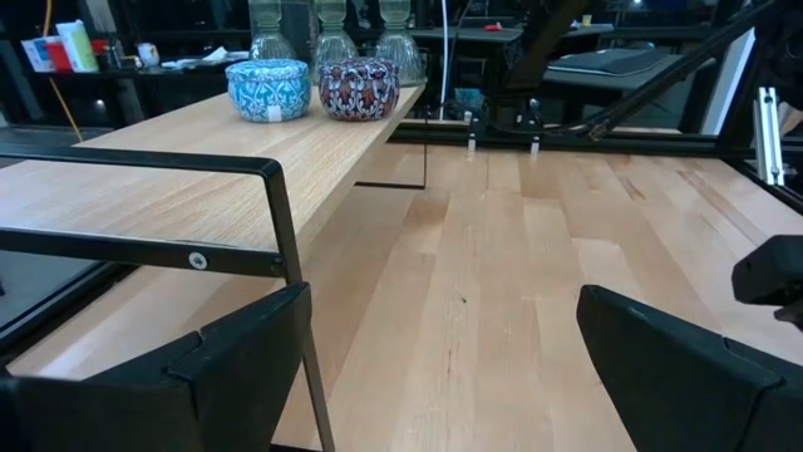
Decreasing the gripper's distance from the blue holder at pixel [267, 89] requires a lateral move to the left.
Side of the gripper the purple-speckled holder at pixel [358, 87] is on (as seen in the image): left
